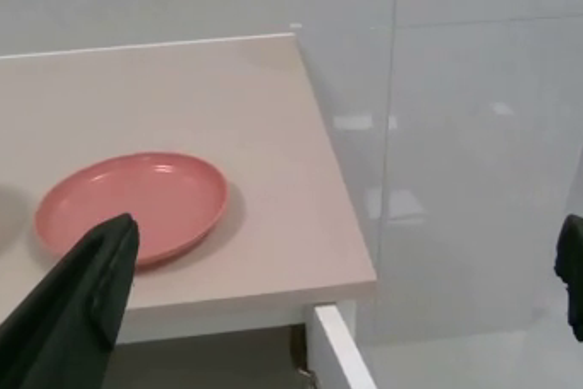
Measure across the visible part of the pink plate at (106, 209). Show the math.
Real size: about 16.8 cm
Opposite edges: (38, 209), (224, 209)
Size in pixels = 224 - 38 = 186 px
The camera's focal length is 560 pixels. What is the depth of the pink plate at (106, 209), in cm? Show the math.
Distance from the camera = focal length * real size / size in pixels = 560 * 16.8 / 186 = 50.6 cm
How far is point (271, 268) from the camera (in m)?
0.45
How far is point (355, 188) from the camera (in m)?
1.12
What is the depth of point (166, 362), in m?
0.83
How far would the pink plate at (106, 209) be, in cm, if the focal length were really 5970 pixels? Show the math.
Distance from the camera = focal length * real size / size in pixels = 5970 * 16.8 / 186 = 539.2 cm
